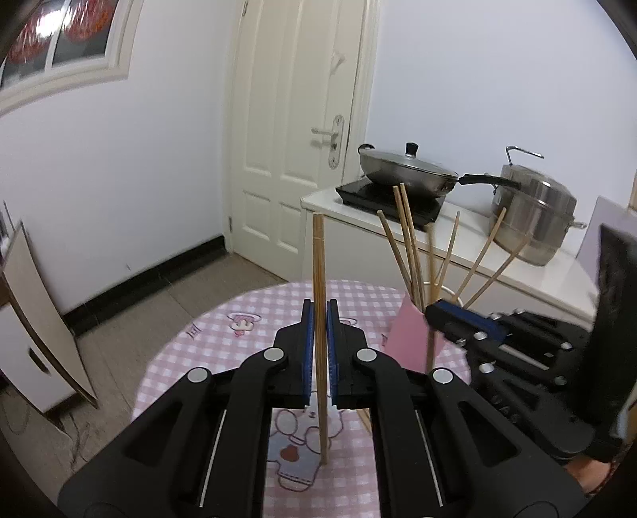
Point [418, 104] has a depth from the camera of 80.0 centimeters.
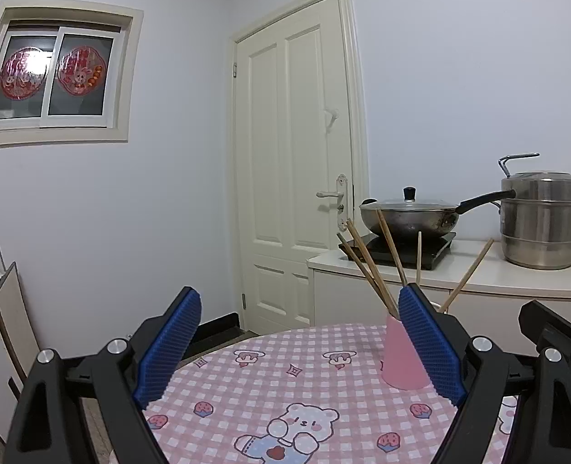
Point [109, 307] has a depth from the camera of 129.2 centimeters.
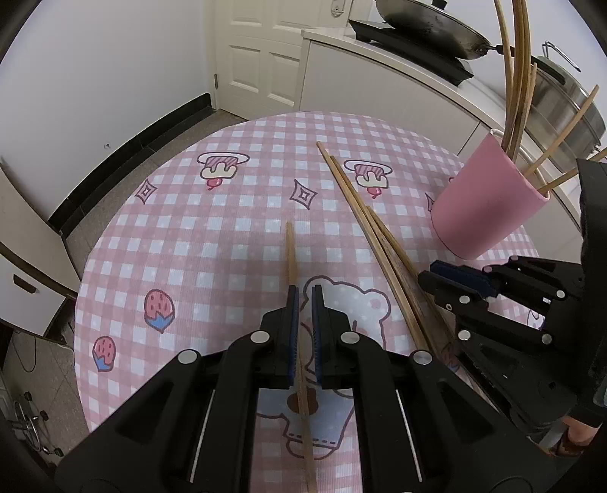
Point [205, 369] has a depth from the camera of 6.6 centimeters.
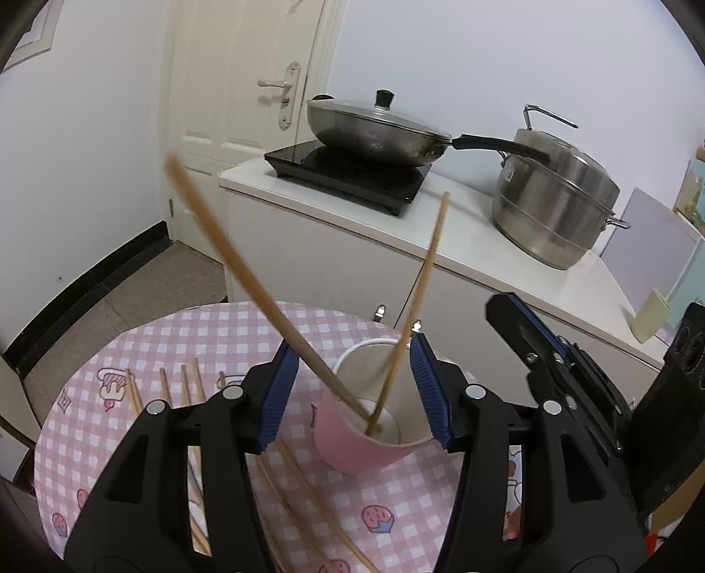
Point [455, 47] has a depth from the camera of 53.3 centimeters.
